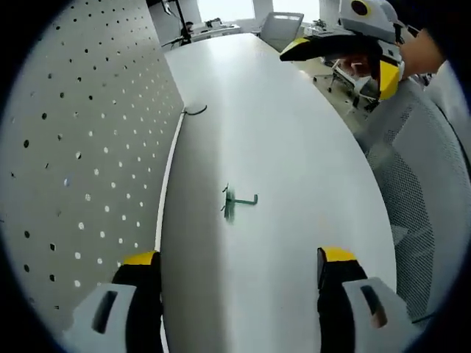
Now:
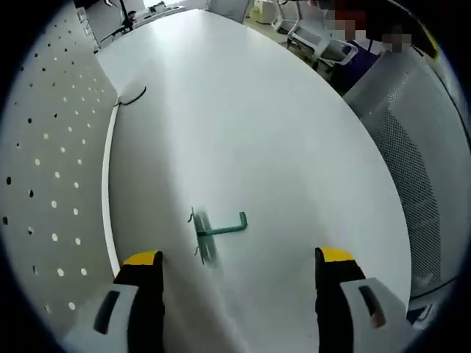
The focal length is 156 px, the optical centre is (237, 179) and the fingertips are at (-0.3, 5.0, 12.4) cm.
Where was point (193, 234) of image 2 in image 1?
[224, 198]
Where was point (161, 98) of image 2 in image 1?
[218, 112]
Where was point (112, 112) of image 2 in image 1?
[179, 118]
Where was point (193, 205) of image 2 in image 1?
[229, 183]
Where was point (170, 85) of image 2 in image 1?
[225, 101]
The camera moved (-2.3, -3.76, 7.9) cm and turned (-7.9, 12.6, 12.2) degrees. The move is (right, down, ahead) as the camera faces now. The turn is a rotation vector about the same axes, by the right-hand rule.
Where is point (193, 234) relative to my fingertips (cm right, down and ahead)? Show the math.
In image 1: (224, 198)
Lens distortion: small
Without the rotation = (224, 198) rotated by (7.9, -12.6, -12.2) degrees = (191, 183)
Disparity in y = 183 - 234 = -51 px
Pixels from centre = 183 - 179 = 4 px
Depth = (focal length · move down - pixels from centre · move ahead) / disparity = (156 · (-3.76) - 4 · 7.9) / (-51) = (-586.56 - 31.6) / (-51) = -618.16 / (-51) = 12.1 cm
Right of the camera ≈ -3.7 cm
Down from the camera ≈ 4.5 cm
From the fingertips = (right, down, depth) - fingertips = (-3.7, 4.5, 12.1) - (-0.3, 5.0, 12.4) = (-3.4, -0.5, -0.3) cm
Is that point where the fingertips would close? maybe
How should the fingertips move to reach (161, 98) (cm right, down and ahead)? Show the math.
In image 1: (218, 112)
Lens distortion: too large to triangulate
Depth by eye ≈ 18.1 cm
Right of the camera ≈ -10.8 cm
Down from the camera ≈ -11.5 cm
From the fingertips = (right, down, depth) - fingertips = (-10.8, -11.5, 18.1) - (-0.3, 5.0, 12.4) = (-10.5, -16.5, 5.7) cm
Is that point where the fingertips would close? no
